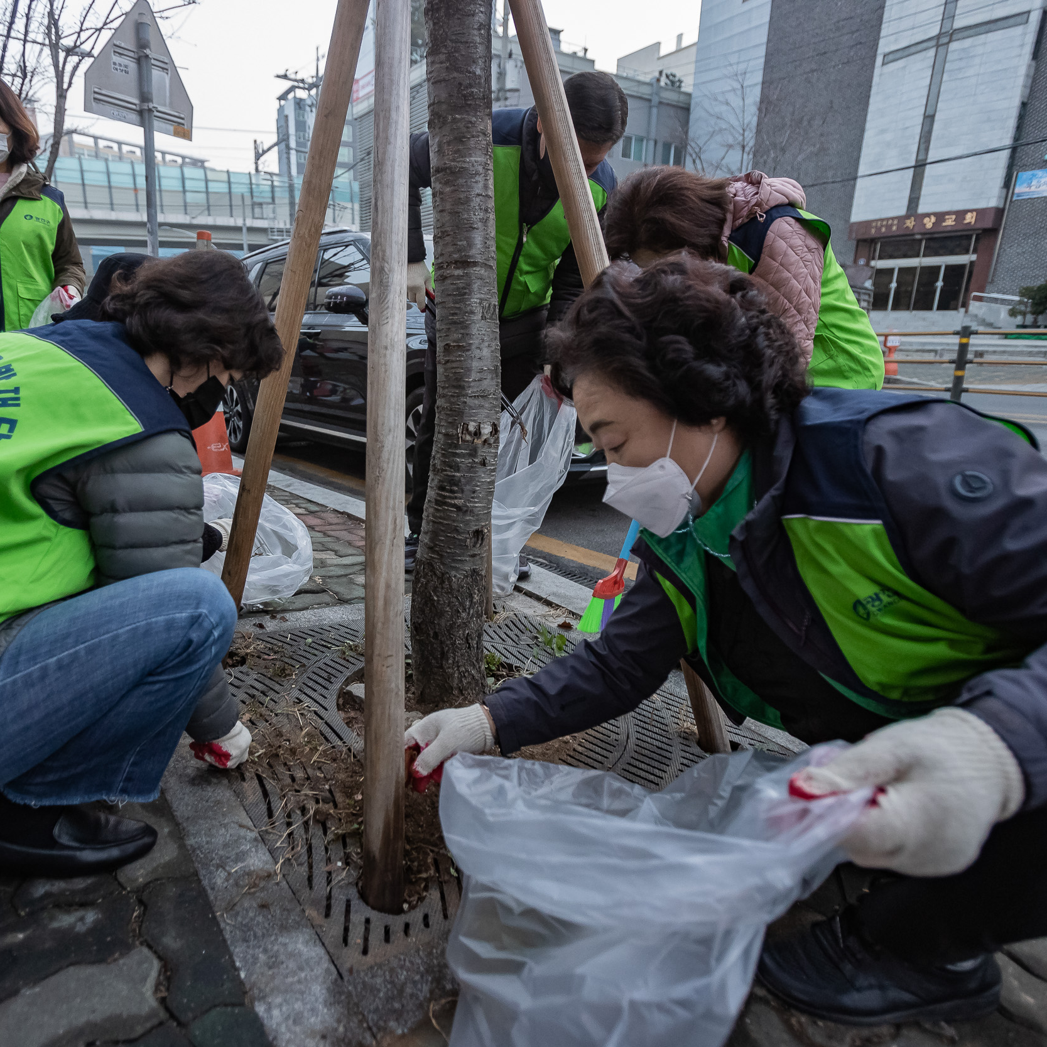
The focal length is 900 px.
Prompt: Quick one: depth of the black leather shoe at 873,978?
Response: ~93.1 cm

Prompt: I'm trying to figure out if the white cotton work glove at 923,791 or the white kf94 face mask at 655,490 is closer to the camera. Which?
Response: the white cotton work glove

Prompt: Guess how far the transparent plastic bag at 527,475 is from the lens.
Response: ~205.5 cm

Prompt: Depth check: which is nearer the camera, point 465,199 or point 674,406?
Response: point 674,406

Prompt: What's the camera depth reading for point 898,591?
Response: ~84.4 cm

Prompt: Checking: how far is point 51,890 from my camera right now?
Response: ~107.2 cm

